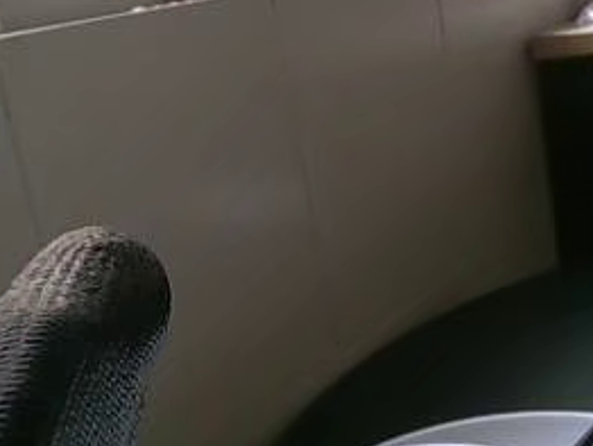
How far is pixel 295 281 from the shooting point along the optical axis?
57.9 centimetres

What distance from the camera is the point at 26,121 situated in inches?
16.68

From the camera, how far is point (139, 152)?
47.6 cm

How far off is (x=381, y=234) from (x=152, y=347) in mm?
564

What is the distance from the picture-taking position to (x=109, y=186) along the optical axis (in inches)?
18.18

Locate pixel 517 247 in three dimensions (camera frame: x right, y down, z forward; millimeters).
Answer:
(199, 22, 832)

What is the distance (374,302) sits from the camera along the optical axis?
0.650m

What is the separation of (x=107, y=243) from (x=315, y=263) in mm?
504

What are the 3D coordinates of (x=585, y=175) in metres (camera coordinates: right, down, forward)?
(0.270, -0.044, 0.855)

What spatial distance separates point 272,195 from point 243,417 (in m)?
0.130

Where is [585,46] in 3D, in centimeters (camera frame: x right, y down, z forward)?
(25.9, -15.8, 81.5)

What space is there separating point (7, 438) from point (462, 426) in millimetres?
390

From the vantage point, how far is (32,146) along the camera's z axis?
42.7cm

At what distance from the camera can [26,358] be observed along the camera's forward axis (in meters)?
0.072

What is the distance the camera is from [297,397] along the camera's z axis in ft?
1.903

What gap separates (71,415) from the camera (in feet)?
0.238

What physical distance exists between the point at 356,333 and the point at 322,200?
0.097m
